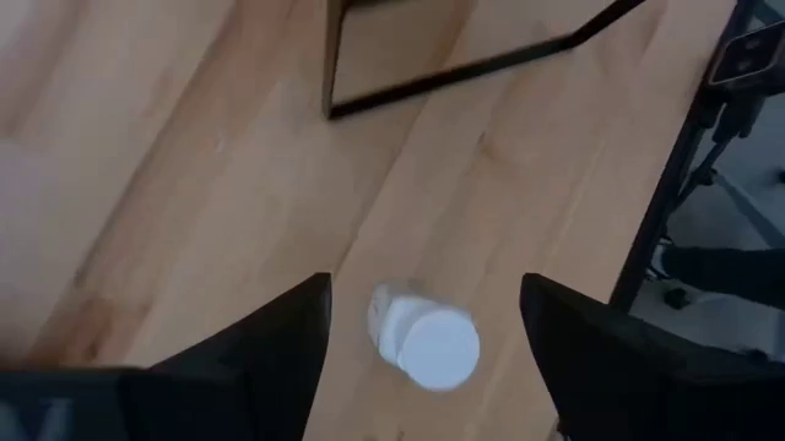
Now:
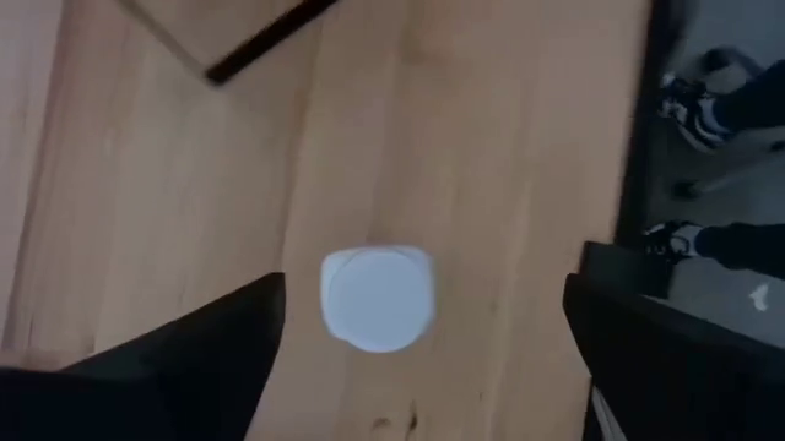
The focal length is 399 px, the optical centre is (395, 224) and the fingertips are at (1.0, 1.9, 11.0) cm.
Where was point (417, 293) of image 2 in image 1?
[469, 351]
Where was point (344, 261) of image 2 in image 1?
[417, 309]
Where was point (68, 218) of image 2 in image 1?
[167, 192]
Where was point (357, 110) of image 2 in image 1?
[432, 179]
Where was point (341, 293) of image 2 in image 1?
[419, 340]
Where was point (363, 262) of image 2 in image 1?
[441, 321]
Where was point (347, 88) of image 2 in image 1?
[430, 159]
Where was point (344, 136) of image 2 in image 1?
[415, 195]
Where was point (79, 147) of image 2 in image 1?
[198, 137]
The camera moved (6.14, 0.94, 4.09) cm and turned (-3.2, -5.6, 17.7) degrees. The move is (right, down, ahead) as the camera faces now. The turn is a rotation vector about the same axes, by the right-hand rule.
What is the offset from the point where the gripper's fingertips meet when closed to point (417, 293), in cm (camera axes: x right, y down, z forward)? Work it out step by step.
Same point in image 1: (469, 351)
Lens distortion: small
With the camera's turn undone = (469, 351) rotated by (3.2, 5.6, -17.7) degrees = (541, 296)
Disparity in x = 541 - 417 = 124 px
Pixels from centre = 541 - 395 = 146 px
Depth = (focal length * move right - pixels from centre * move ahead) / disparity = (399 * 6.14 - 146 * 4.09) / 124 = (2449.86 - 597.14) / 124 = 1852.72 / 124 = 14.9 cm
Right of the camera = (x - centre x) * depth / focal length = (417 - 395) * 14.9 / 399 = 0.8 cm
Down from the camera = (y - centre y) * depth / focal length = (293 - 224) * 14.9 / 399 = 2.6 cm
Offset = (right, down, depth) - fingertips = (0.8, 2.6, 14.9) - (1.0, 1.9, 11.0) = (-0.2, 0.7, 3.9) cm
Between the fingers? no
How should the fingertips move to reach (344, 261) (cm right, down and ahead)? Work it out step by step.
Same point in image 1: (417, 309)
Lens distortion: small
With the camera's turn undone = (417, 309) rotated by (3.2, 5.6, -17.7) degrees = (477, 271)
Disparity in x = 477 - 344 = 133 px
Pixels from centre = 477 - 395 = 82 px
Depth = (focal length * move right - pixels from centre * move ahead) / disparity = (399 * 6.14 - 82 * 4.09) / 133 = (2449.86 - 335.38) / 133 = 2114.48 / 133 = 15.9 cm
Right of the camera = (x - centre x) * depth / focal length = (344 - 395) * 15.9 / 399 = -2.0 cm
Down from the camera = (y - centre y) * depth / focal length = (261 - 224) * 15.9 / 399 = 1.5 cm
Offset = (right, down, depth) - fingertips = (-2.0, 1.5, 15.9) - (1.0, 1.9, 11.0) = (-3.0, -0.4, 4.9) cm
Between the fingers? no
